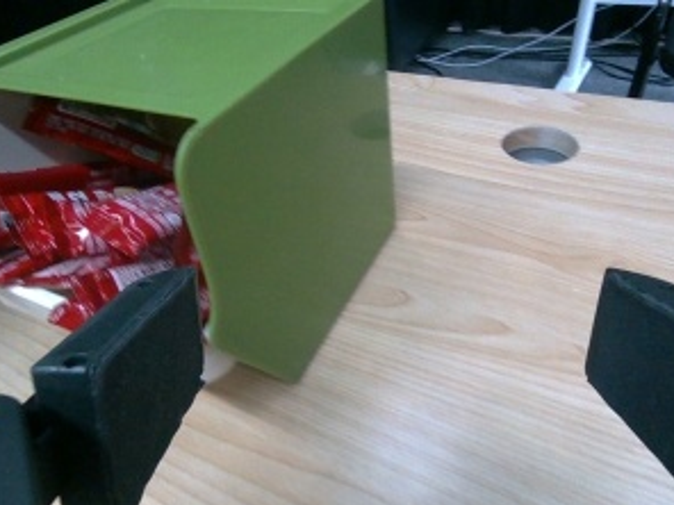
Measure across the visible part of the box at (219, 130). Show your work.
Physical size ≈ 18.4 cm
Edges: (44, 29), (389, 228)
Size in the image = √((389 − 44)² + (228 − 29)²) = 398 px
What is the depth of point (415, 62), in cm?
189.0
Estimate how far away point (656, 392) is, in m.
0.08
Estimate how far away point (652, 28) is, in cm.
85.3
